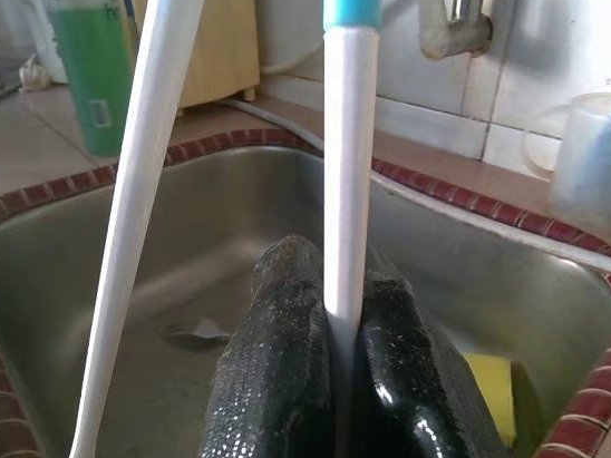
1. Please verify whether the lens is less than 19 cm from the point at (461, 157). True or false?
False.
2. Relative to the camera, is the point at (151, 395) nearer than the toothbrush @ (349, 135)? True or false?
False.
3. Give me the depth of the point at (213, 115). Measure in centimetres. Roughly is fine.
55
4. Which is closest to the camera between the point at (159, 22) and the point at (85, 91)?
point at (159, 22)
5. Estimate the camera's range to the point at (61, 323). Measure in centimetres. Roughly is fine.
42
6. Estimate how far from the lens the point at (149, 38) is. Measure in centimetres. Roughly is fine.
6
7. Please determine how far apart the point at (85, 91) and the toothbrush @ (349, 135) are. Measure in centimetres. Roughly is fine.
43
